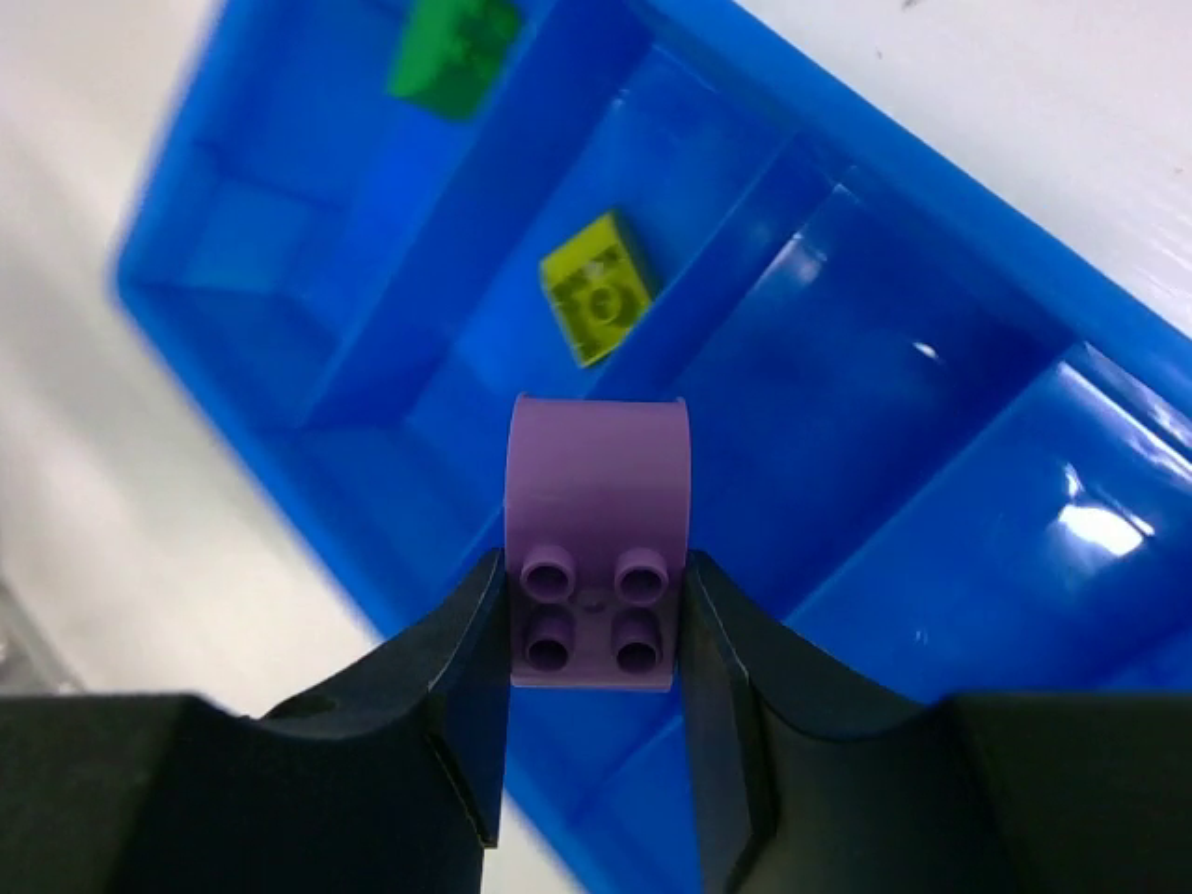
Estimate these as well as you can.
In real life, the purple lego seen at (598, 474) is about 0.052 m long.
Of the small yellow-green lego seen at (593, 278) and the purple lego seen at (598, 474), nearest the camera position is the purple lego.
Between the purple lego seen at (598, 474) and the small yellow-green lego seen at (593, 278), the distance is 0.138 m.
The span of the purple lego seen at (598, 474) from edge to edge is 0.031 m.
